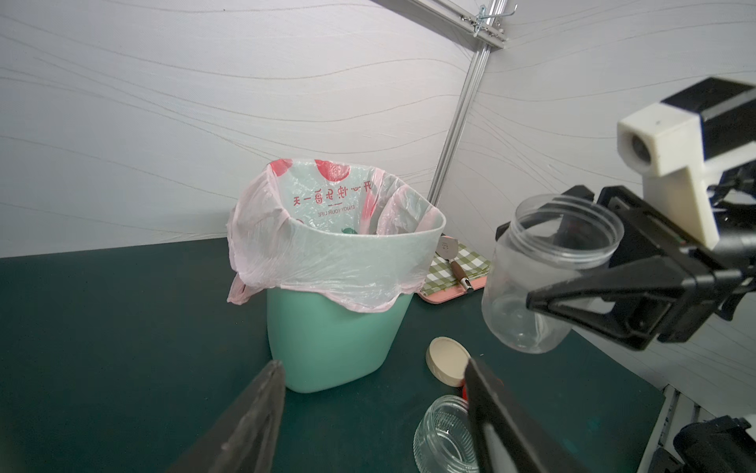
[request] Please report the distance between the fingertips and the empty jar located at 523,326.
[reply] ~158 millimetres
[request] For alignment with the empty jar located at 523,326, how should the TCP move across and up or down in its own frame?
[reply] right by 114 millimetres; down by 67 millimetres
